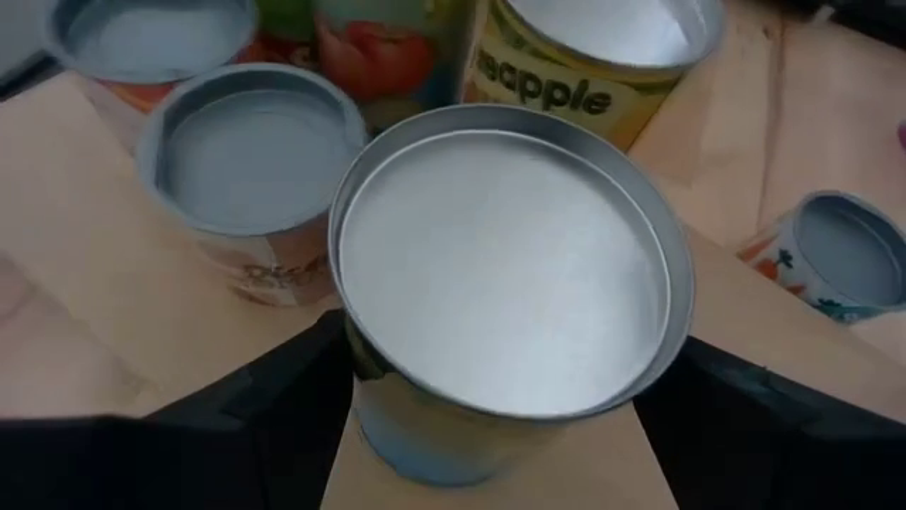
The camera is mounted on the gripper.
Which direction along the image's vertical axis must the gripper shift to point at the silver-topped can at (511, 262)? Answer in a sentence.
To line up on the silver-topped can at (511, 262), the camera view shows the gripper should go up.

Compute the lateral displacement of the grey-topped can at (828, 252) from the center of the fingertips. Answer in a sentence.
The left/right gap between the gripper fingers and the grey-topped can at (828, 252) measures 17.1 cm to the right.

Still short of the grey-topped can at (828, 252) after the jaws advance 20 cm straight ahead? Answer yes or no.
no

